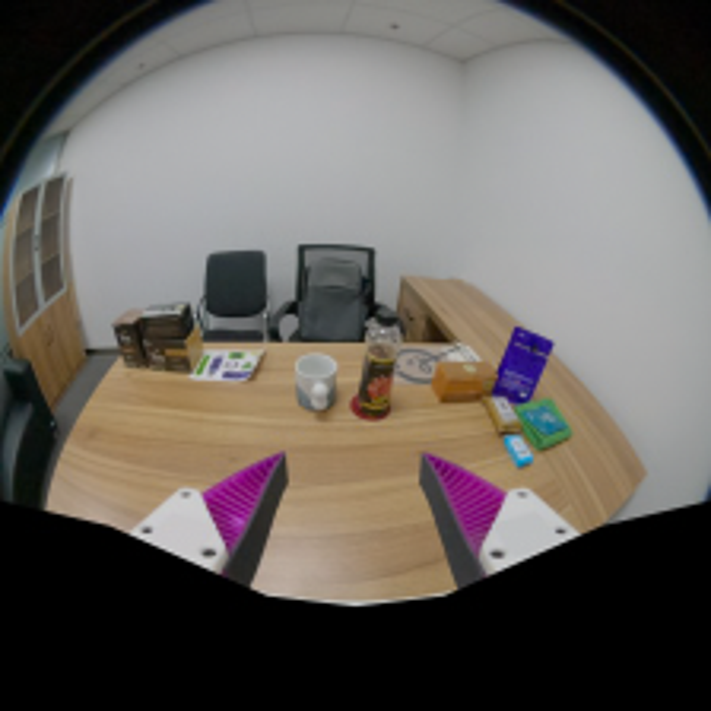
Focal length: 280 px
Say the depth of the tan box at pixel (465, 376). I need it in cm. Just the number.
61.8
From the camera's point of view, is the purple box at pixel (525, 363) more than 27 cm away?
yep
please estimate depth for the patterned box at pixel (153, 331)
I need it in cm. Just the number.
56.0
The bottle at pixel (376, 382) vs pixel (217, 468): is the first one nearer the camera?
nope
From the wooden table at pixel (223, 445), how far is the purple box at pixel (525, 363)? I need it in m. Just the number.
0.730
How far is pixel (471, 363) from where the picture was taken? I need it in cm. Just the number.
66.5
